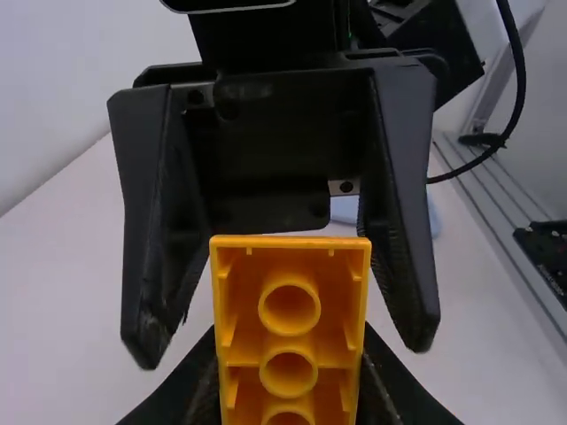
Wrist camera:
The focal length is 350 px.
<question>The block at [290, 346] is less than 30 millimeters from camera, true?</question>
<answer>no</answer>
<question>Range to the point at [414, 283] (millimeters)?</question>
<answer>approximately 75 millimeters</answer>
<question>does the point at [128, 49] exceed 1200 millimeters in distance from the camera</question>
<answer>no</answer>
